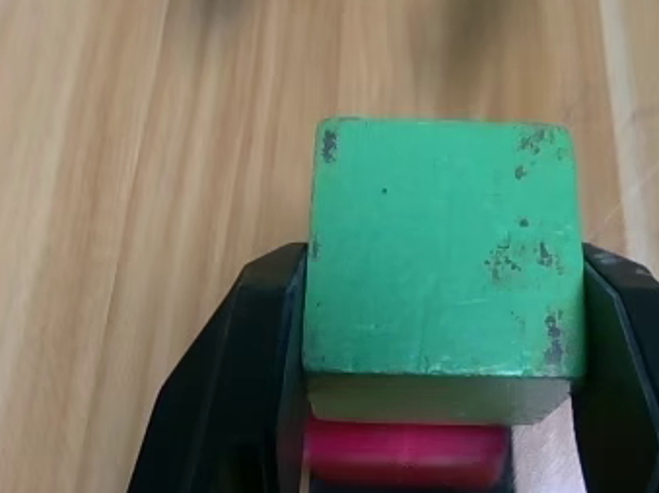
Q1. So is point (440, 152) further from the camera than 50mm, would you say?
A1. yep

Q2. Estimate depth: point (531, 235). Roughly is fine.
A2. 107mm

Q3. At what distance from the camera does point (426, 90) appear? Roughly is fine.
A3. 224mm

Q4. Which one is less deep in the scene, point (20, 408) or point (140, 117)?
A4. point (20, 408)

